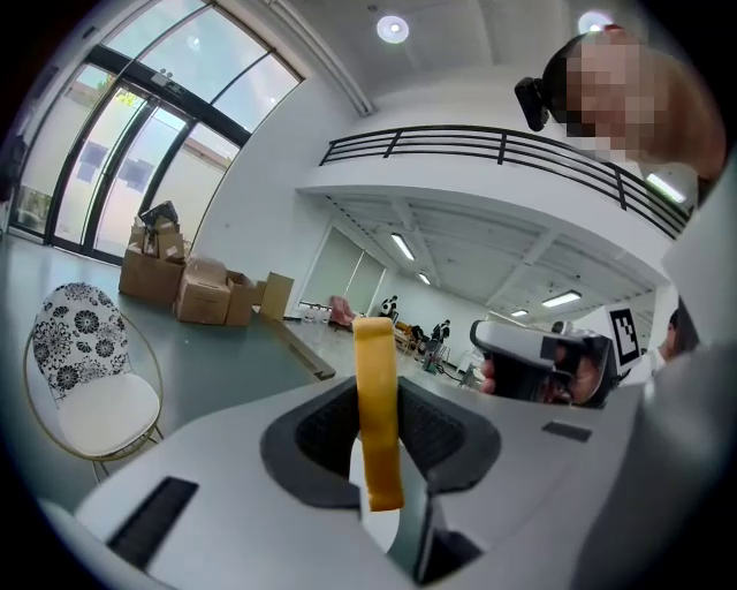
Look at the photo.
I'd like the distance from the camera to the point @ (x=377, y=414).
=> 0.1 meters
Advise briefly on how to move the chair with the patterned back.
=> Grip its frame and lift it steadily.
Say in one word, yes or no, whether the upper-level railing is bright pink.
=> No
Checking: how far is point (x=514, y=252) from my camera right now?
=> 2.2 meters
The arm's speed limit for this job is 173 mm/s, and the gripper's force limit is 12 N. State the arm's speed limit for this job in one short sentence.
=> The arm's speed limit is 173 mm/s.
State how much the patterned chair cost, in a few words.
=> Can't tell from the photo.
